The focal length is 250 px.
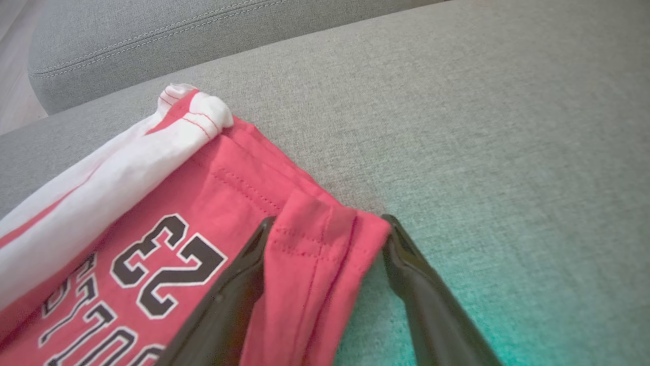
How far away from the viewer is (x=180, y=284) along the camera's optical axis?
97 millimetres

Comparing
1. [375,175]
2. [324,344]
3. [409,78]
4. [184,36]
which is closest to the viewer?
[324,344]

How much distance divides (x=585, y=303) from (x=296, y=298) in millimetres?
101

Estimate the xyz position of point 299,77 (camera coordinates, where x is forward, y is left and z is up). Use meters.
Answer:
(0.152, 0.016, 0.077)

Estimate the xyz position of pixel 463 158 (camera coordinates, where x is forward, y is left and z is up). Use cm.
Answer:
(11.4, -6.3, 2.0)

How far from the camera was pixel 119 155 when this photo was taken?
10.8 centimetres

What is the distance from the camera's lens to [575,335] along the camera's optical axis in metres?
0.08

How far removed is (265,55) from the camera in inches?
6.92

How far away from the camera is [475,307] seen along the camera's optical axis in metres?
0.09

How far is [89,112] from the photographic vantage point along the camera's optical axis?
183 millimetres

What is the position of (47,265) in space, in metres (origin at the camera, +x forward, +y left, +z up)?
(0.099, 0.116, -0.026)

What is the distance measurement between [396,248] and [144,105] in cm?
19.0

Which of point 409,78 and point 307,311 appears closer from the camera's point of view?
point 307,311

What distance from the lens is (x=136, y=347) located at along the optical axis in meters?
0.09

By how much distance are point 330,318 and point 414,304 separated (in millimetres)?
29

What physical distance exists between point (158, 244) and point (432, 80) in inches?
6.29

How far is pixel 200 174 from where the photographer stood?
0.12 meters

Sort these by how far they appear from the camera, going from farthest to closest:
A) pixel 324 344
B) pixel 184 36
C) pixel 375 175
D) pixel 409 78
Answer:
pixel 184 36 → pixel 409 78 → pixel 375 175 → pixel 324 344

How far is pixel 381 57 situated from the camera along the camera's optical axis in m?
0.15

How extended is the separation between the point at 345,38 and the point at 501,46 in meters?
0.10

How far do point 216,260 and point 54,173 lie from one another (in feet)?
0.46

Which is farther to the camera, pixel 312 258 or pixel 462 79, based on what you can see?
pixel 462 79

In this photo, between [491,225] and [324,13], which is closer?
[491,225]
